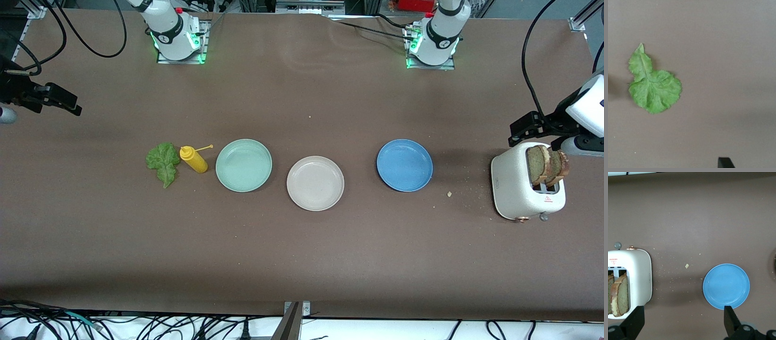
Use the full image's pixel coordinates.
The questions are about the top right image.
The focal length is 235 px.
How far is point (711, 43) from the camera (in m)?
0.549
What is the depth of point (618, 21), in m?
0.547
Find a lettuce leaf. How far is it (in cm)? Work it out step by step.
Location: (651, 83)
Edge pixels: (628, 63), (671, 105)
Size in the image = √((671 − 628)² + (105 − 63)²) = 60 px
Real size ≈ 14.6 cm
Depth = focal length × real size / size in the image = 235 × 14.6 / 60 = 57.2 cm
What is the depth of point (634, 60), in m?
0.556
